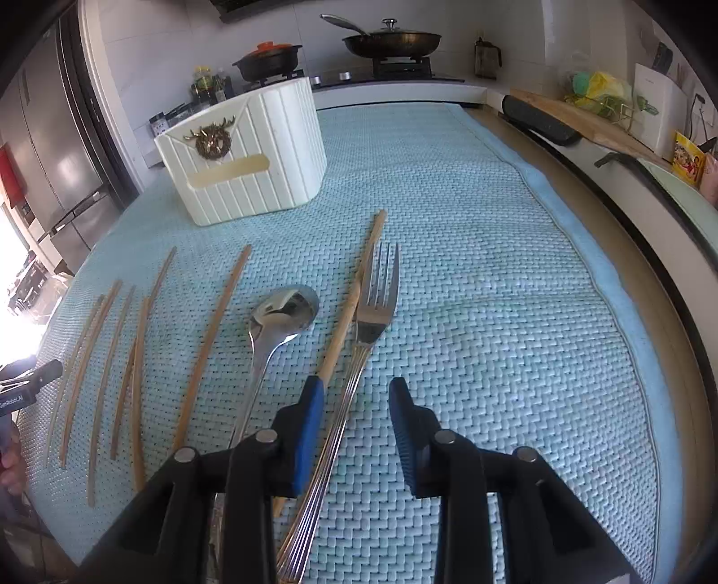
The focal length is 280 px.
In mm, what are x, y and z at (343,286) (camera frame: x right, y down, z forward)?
(-8, -16, 189)

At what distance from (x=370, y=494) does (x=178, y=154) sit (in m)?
0.313

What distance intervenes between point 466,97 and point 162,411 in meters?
0.787

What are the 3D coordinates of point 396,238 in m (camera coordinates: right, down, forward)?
(0.033, -0.057, 0.210)

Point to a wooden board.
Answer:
(583, 121)

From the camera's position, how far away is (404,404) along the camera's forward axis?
9.6cm

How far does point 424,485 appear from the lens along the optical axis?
6.2 cm

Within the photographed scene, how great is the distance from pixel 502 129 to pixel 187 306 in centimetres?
57.2

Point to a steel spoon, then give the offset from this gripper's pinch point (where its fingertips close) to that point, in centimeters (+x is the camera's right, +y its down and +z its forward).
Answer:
(282, 309), offset (-4.9, -3.7, 4.9)

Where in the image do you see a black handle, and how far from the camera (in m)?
[538,119], 0.297 m

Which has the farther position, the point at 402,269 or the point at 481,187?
the point at 481,187

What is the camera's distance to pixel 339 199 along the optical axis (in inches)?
10.28

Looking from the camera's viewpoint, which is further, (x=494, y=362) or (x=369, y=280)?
(x=369, y=280)

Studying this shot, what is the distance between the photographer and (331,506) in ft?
0.345

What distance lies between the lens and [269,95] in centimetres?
16.6

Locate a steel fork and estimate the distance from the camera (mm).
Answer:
[374,309], 170 mm

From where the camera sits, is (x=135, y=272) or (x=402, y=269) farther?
(x=135, y=272)

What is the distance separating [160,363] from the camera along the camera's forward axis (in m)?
0.166

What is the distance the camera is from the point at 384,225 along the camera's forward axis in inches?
8.74

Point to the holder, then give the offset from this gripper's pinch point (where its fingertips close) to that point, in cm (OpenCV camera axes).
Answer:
(251,152), offset (-9.4, -18.0, 7.8)

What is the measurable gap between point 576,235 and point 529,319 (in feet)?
0.427

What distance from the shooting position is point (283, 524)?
10.0cm

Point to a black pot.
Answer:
(269, 59)
